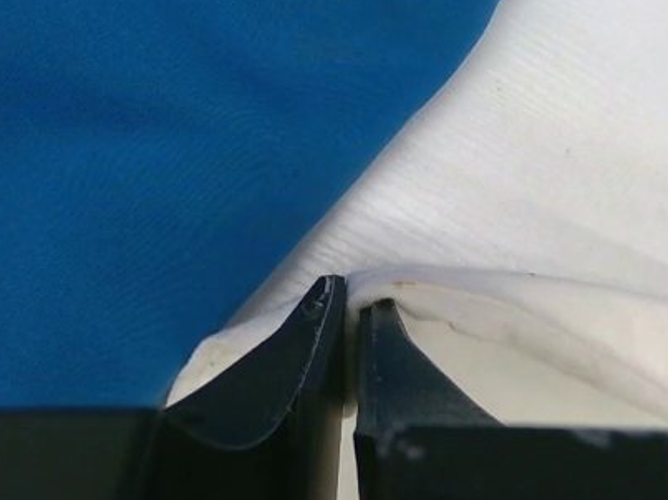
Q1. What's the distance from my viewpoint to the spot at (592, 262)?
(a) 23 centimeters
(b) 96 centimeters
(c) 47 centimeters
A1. (a)

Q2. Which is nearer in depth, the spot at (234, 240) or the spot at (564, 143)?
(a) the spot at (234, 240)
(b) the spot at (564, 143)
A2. (a)

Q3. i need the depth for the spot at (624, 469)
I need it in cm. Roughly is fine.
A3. 3 centimeters

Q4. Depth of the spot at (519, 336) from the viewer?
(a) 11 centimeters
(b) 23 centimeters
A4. (b)

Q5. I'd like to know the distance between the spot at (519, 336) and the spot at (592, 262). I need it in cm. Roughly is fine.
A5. 4 centimeters

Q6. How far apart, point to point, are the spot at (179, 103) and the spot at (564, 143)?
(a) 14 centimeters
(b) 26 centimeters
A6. (a)

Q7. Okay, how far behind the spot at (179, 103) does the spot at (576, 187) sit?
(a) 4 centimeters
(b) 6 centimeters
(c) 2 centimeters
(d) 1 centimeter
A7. (b)

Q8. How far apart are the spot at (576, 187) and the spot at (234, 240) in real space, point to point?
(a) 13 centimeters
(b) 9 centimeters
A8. (a)

